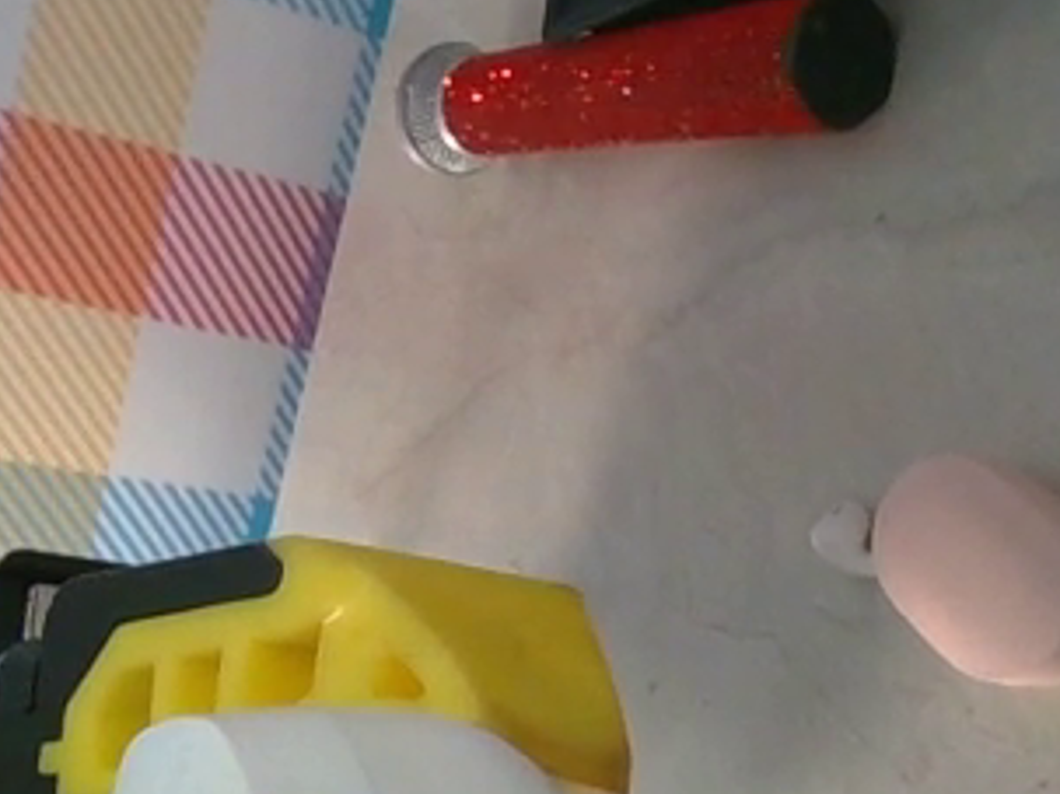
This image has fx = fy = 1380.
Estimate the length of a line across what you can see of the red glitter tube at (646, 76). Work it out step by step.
Actual size ≈ 3.4 cm
Opposite edges: (641, 29), (655, 140)
Size in the image = √((655 - 641)² + (140 - 29)²) = 112 px
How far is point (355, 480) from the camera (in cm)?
64.3
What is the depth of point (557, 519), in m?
0.491
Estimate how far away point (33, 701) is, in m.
0.155
